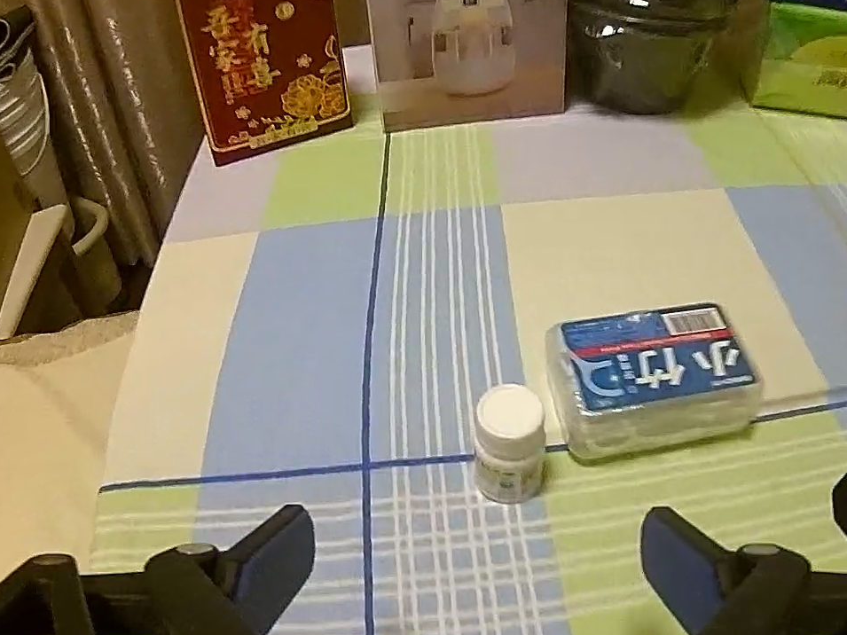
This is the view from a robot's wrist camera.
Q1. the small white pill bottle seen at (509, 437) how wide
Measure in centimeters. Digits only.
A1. 2.5

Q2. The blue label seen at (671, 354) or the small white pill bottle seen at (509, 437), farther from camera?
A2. blue label

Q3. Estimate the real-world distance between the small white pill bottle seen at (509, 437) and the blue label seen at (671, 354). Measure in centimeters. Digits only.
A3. 8.4

